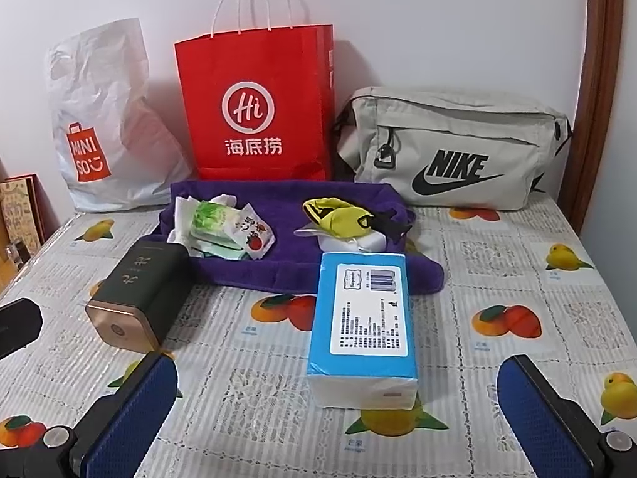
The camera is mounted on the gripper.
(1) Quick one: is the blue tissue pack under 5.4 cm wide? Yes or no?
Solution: No
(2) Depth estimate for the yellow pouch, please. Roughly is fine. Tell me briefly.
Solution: I'd estimate 46 cm.
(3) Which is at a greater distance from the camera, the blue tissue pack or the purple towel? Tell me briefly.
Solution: Probably the purple towel.
